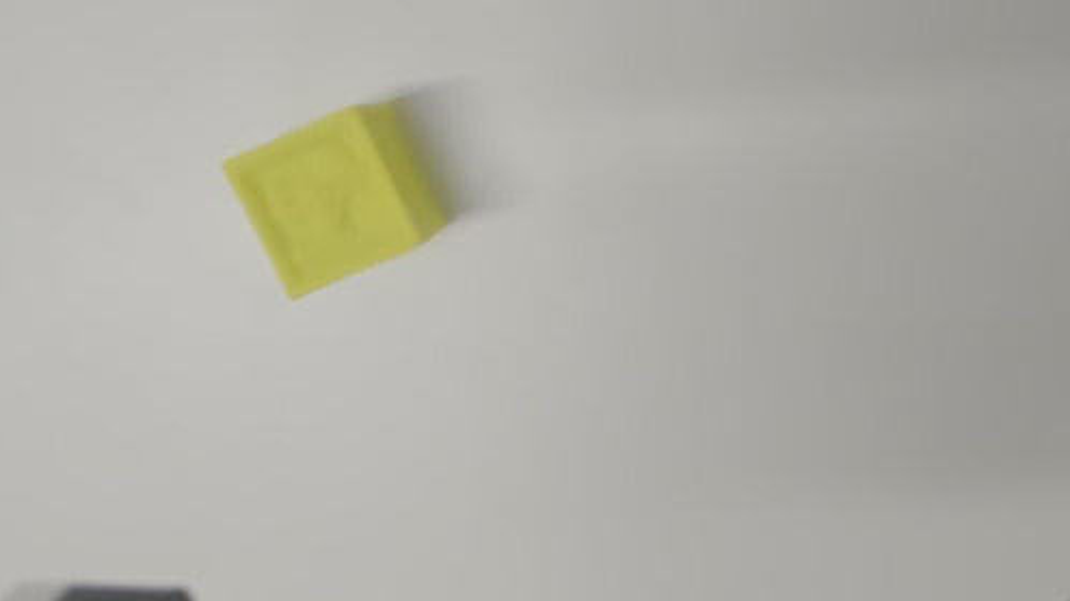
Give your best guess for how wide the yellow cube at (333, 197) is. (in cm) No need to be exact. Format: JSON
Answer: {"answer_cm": 7}
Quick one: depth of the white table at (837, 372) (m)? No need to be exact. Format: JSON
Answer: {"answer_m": 0.45}
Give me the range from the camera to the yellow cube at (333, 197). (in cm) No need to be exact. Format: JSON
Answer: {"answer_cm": 39}
